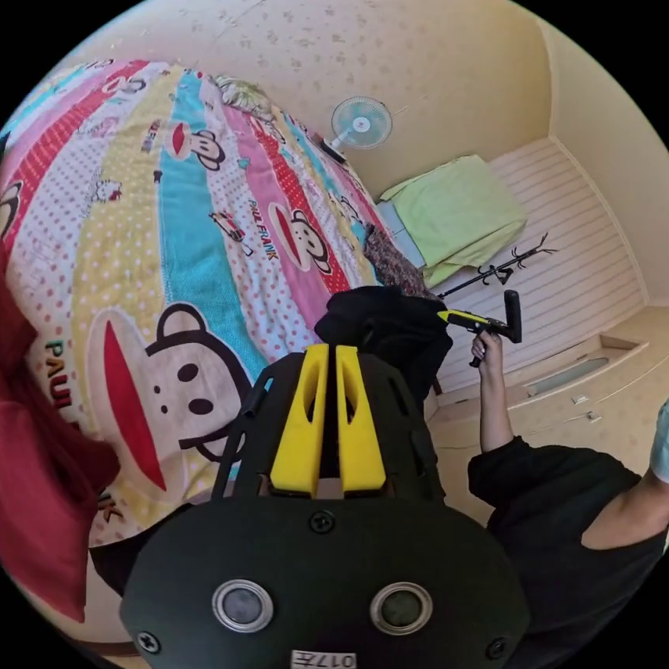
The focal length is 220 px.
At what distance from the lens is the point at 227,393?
224 mm

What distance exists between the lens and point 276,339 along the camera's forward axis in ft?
1.067

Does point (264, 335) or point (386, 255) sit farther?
point (386, 255)

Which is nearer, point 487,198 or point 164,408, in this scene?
point 164,408

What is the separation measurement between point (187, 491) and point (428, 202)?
2487mm

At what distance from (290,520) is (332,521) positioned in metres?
0.011

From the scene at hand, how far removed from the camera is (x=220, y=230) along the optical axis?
329 millimetres

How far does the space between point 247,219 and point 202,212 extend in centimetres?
10.2

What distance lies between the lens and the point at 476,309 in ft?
6.877

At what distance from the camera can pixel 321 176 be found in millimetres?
844

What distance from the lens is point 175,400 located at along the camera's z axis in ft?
0.597

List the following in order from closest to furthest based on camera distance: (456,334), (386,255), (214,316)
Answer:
(214,316) → (386,255) → (456,334)

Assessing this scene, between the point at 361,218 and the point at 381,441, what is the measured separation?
1.054 m

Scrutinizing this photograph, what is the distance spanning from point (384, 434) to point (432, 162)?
265.7cm

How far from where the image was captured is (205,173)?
352 millimetres

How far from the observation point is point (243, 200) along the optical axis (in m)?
0.412

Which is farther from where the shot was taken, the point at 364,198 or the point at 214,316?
the point at 364,198

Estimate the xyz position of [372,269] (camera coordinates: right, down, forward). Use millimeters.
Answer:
(135, -235, 768)

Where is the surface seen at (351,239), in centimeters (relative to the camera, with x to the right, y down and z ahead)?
(5.9, -33.4, 73.8)

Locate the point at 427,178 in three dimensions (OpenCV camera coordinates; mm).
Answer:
(944, -1602, 1816)

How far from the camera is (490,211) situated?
5.290ft

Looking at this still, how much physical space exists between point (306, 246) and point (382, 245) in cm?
50.9

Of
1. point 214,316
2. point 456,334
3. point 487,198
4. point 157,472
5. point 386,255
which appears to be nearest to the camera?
point 157,472
